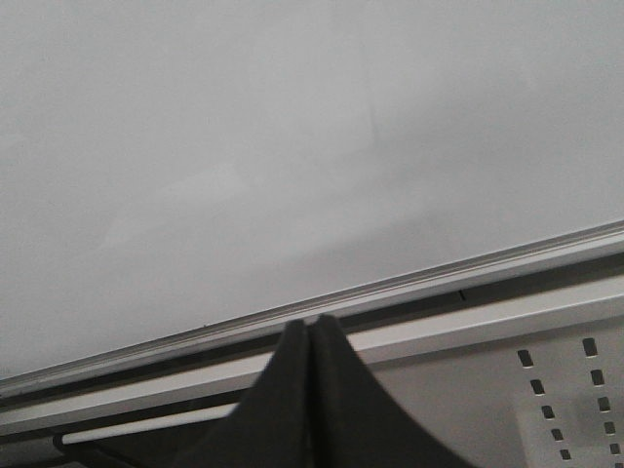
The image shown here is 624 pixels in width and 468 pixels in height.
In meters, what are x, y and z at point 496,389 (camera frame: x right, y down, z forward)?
(0.138, 0.127, 0.368)

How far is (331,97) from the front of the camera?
0.682 feet

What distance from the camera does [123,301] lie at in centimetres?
31.2

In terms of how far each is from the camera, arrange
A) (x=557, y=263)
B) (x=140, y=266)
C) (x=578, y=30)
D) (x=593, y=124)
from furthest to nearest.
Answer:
(x=140, y=266) → (x=557, y=263) → (x=593, y=124) → (x=578, y=30)

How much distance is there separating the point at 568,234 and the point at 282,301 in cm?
16.9

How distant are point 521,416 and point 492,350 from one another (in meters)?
0.101

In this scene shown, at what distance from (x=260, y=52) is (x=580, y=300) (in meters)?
0.231

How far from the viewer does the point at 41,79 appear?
209mm

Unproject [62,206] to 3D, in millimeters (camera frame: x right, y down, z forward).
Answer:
(-136, -10, 258)

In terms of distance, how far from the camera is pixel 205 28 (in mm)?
191

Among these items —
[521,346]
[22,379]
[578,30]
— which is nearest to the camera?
[578,30]

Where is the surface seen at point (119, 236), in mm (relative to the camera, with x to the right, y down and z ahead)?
(-111, 7, 272)

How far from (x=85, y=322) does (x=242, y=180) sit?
175 millimetres

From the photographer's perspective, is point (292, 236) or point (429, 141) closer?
point (429, 141)

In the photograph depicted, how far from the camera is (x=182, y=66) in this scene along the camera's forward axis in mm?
202

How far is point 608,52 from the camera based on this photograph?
18.7 centimetres

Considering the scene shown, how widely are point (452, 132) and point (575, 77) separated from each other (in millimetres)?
51

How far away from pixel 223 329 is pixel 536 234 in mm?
203

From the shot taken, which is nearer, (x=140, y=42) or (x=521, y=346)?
(x=140, y=42)

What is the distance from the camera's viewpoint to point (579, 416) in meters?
0.387

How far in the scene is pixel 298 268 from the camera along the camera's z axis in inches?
11.13

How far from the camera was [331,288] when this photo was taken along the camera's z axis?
0.293m

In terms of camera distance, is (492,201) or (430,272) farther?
(430,272)
